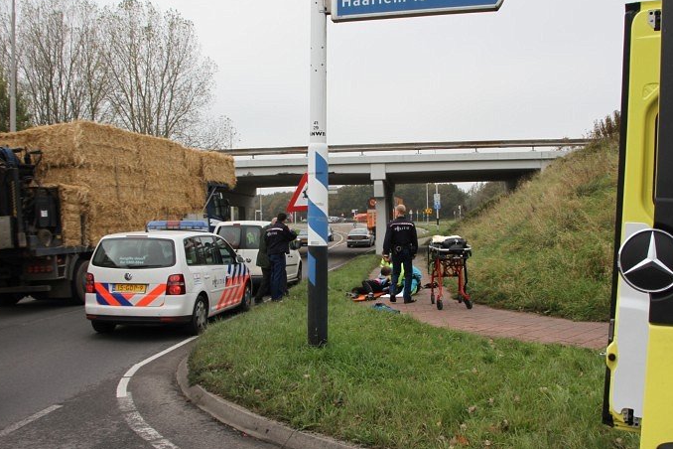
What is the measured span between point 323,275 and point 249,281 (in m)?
5.98

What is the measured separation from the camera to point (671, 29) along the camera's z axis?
181 centimetres

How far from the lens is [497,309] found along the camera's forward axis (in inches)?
403

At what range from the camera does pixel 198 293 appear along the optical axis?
949 cm

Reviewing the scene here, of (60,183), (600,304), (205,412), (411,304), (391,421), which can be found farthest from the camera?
(60,183)

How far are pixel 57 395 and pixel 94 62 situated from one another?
28.5 m

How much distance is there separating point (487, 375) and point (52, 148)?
11.5 metres

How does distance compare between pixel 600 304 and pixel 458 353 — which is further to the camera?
pixel 600 304

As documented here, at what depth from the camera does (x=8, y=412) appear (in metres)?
5.59

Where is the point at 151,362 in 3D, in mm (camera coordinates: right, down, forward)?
(-2483, 1845, 7772)

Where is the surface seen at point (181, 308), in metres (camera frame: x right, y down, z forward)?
(-2.42, 1.30, 8.99)

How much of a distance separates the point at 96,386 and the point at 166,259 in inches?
112

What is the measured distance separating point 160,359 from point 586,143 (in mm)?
22793

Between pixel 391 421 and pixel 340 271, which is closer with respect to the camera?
pixel 391 421

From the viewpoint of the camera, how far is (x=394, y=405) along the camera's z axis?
190 inches

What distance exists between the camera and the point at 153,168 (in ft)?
53.7

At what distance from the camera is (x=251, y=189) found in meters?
37.6

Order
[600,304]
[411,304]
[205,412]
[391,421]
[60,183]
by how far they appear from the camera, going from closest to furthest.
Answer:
1. [391,421]
2. [205,412]
3. [600,304]
4. [411,304]
5. [60,183]

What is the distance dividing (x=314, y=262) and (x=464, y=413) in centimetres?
253

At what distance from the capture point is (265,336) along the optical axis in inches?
287

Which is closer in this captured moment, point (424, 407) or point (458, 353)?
point (424, 407)

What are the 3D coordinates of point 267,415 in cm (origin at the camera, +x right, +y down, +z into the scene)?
(-61, 168, 507)

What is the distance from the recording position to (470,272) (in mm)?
12834
